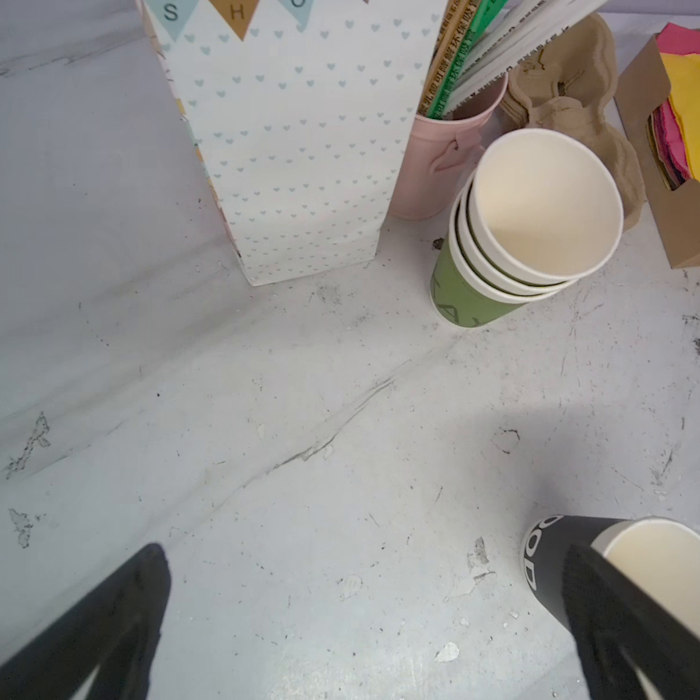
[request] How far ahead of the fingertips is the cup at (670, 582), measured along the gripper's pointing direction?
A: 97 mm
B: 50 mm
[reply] A
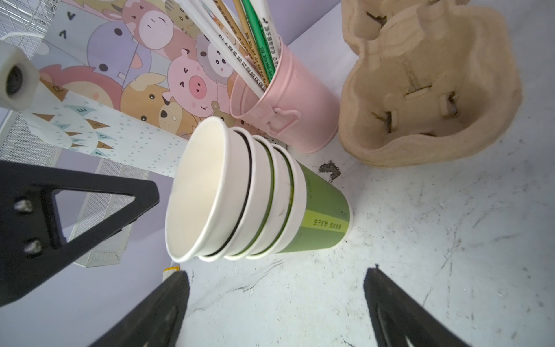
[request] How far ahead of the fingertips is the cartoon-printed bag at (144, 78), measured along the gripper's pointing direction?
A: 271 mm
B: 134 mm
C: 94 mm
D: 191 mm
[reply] B
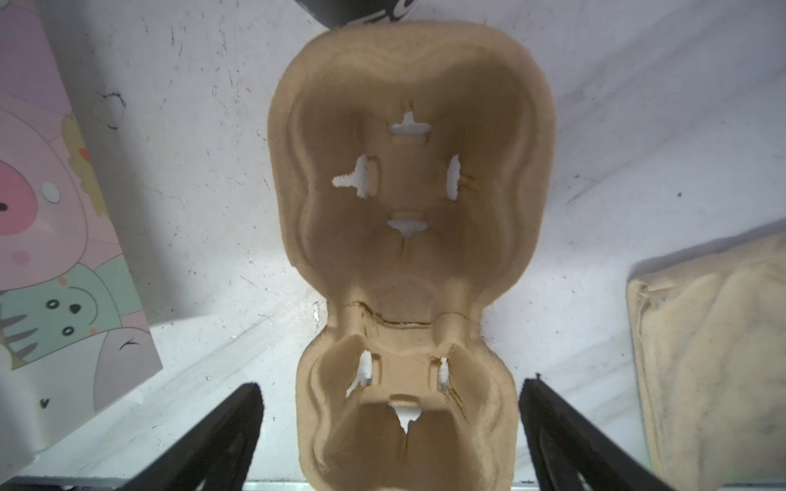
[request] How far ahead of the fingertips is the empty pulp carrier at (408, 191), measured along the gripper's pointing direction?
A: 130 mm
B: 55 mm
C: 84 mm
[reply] C
